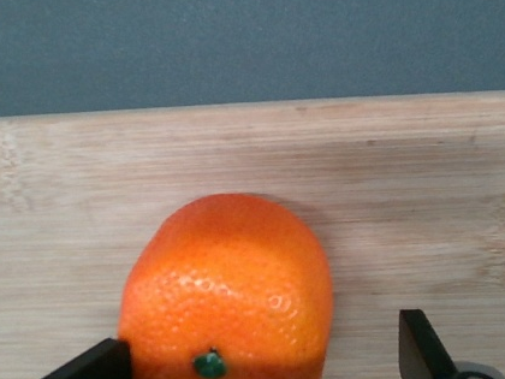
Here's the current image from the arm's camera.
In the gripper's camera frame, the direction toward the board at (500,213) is up.
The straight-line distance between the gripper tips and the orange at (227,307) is 1.7 inches.
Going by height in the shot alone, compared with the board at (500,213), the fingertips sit lower.
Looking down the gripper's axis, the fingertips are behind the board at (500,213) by 0.3 inches.
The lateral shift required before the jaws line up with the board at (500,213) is 3.3 inches right.
